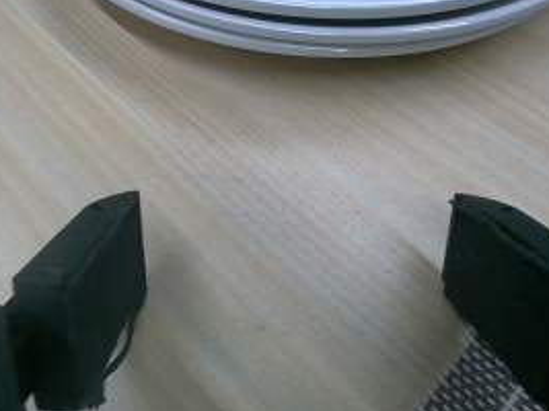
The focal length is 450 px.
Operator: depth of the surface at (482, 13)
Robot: 116 mm
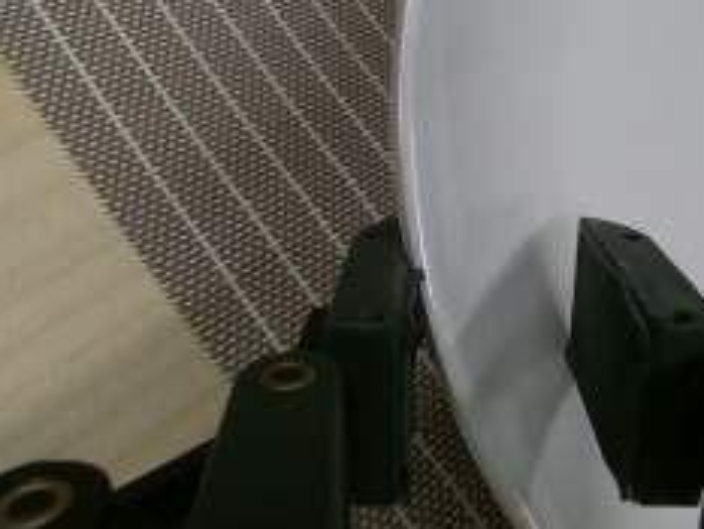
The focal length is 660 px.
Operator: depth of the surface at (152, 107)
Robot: 159 mm
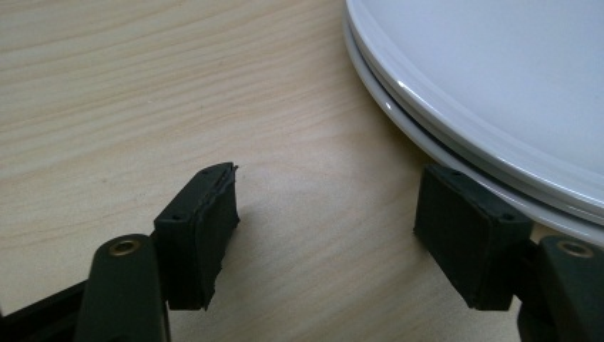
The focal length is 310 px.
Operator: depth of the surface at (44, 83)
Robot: 141 mm
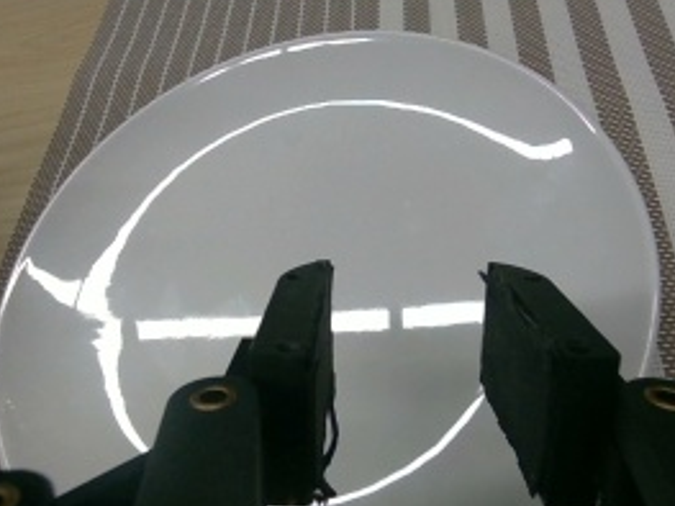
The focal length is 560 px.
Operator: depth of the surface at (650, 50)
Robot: 206 mm
